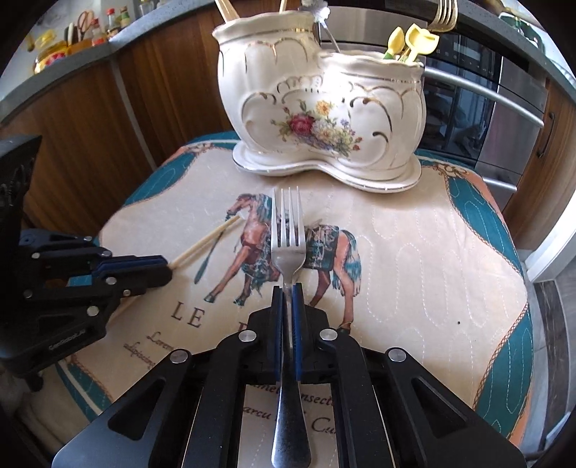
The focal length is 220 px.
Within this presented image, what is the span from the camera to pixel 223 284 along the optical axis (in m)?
0.143

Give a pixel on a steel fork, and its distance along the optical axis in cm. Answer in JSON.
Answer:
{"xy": [288, 230], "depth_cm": 16.2}

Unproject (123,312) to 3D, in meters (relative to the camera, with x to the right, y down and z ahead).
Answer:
(-0.130, 0.059, 0.132)

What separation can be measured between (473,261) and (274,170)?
0.603 feet

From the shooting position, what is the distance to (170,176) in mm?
238

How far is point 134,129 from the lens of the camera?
1.410ft

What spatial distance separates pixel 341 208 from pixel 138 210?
21.5 cm

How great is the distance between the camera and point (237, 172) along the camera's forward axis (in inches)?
8.90

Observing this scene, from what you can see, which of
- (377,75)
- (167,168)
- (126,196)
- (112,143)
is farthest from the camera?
(126,196)

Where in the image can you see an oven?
(485, 107)

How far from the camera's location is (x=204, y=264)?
0.510ft

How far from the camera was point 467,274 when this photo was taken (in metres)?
0.122

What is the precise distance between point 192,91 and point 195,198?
1.108ft

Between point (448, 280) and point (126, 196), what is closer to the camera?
point (448, 280)

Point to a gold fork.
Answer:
(444,13)

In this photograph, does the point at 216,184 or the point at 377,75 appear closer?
the point at 377,75

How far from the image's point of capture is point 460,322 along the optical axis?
4.02 inches

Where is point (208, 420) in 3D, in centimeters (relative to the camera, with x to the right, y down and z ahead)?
(-2.0, 4.7, 4.0)

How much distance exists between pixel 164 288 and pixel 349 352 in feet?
0.446

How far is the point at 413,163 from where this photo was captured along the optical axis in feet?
0.558
